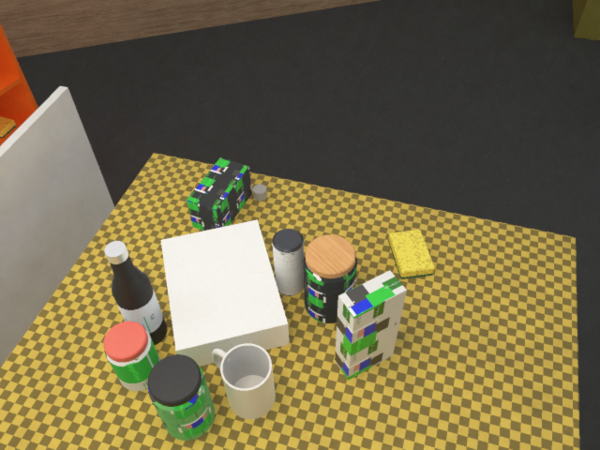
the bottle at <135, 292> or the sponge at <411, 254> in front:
bottle
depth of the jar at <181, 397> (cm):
76
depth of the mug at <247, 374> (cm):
92
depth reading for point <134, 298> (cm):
86
